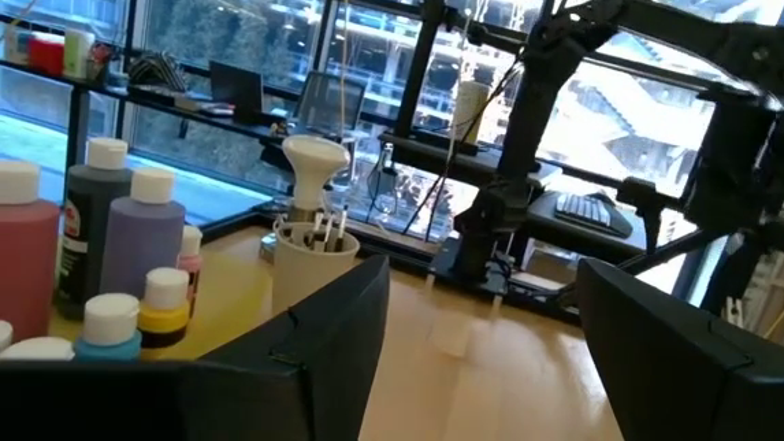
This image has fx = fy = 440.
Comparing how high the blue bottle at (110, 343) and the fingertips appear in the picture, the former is lower.
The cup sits 33.9 centimeters from the gripper's fingertips.
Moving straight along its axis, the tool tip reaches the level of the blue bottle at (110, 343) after 12.1 centimeters.
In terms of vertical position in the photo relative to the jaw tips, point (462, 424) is further down.
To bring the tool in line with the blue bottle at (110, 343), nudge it left.
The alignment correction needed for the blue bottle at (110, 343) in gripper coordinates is 21.0 centimeters left and 11.6 centimeters down.
